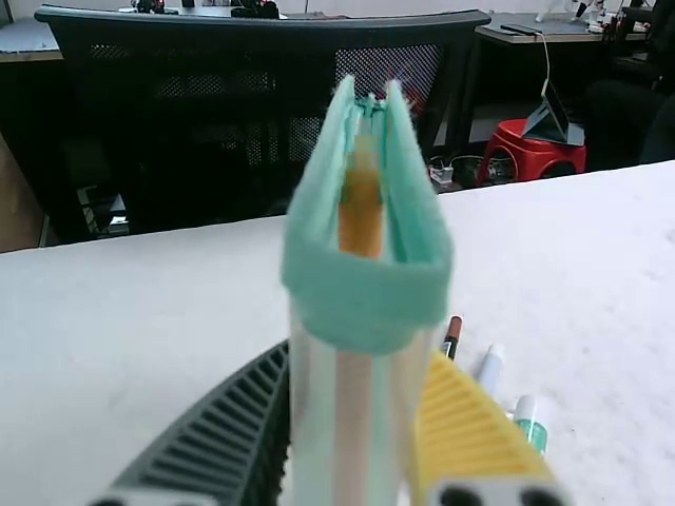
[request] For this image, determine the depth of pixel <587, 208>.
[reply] The depth is 21.4 in.
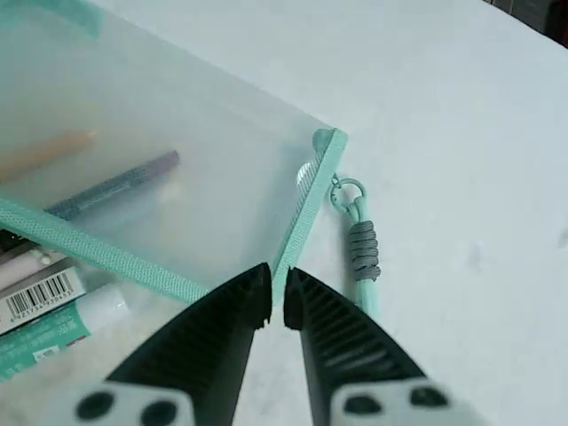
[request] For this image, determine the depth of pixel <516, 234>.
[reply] The depth is 12.2 in.
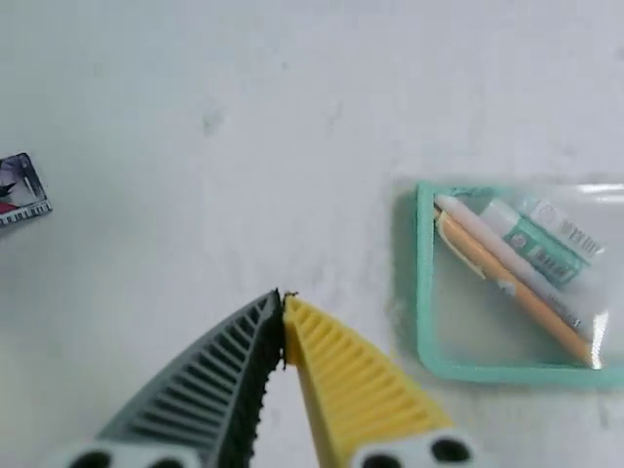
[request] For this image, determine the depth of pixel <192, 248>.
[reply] The depth is 12.6 in.
